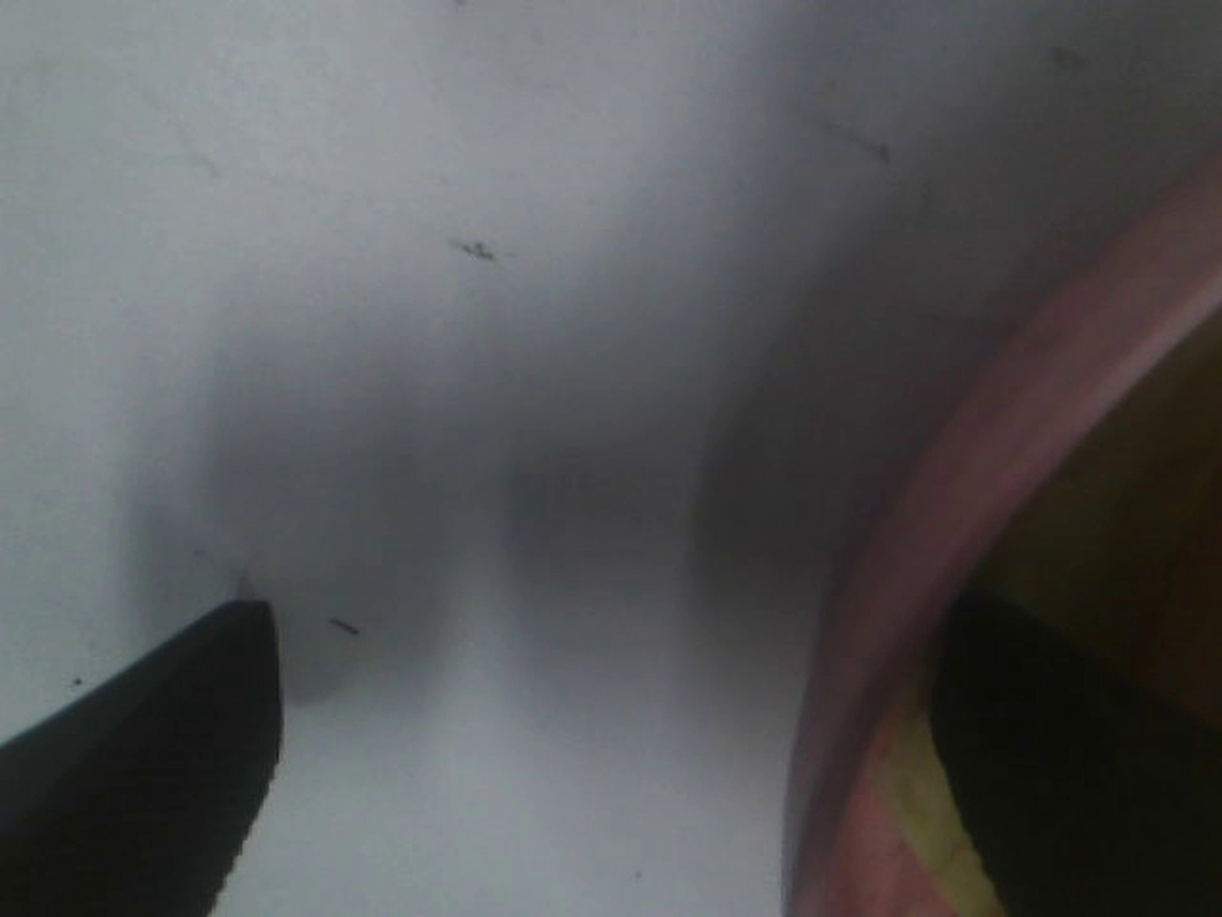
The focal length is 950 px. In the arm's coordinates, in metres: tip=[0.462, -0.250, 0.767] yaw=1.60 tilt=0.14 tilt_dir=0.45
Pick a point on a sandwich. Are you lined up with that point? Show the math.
Sandwich: pixel (1137, 480)
Going straight down, the gripper lands at: (607, 624)
Offset right in the picture ~ 0.062 m
Offset up in the picture ~ 0.025 m
Picture right, in the arm's axes = (cos(yaw), sin(yaw)) = (cos(1.60), sin(1.60)) = (-0.029, 1.000)
Picture up, in the arm's axes = (-sin(yaw), cos(yaw)) = (-1.000, -0.029)
Move = offset right * picture right + offset up * picture up = 0.062 * (-0.029, 1.000) + 0.025 * (-1.000, -0.029) = (-0.027, 0.061) m
New position = tip + move = (0.462, -0.250) + (-0.027, 0.061) = (0.435, -0.189) m
Distance to move = sqrt((-0.027)**2 + 0.061**2) = 0.067 m
Lined up (within 0.02 m)? 0.067 >= 0.02, so no
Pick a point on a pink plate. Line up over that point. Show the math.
Pink plate: pixel (993, 497)
Going straight down, the gripper lands at: (607, 624)
Offset right in the picture ~ 0.046 m
Offset up in the picture ~ 0.024 m
Picture right, in the arm's axes = (cos(yaw), sin(yaw)) = (cos(1.60), sin(1.60)) = (-0.029, 1.000)
Picture up, in the arm's axes = (-sin(yaw), cos(yaw)) = (-1.000, -0.029)
Move = offset right * picture right + offset up * picture up = 0.046 * (-0.029, 1.000) + 0.024 * (-1.000, -0.029) = (-0.025, 0.045) m
New position = tip + move = (0.462, -0.250) + (-0.025, 0.045) = (0.437, -0.205) m
Distance to move = sqrt((-0.025)**2 + 0.045**2) = 0.051 m
Lined up to begin with (within 0.02 m)? 0.051 >= 0.02, so no
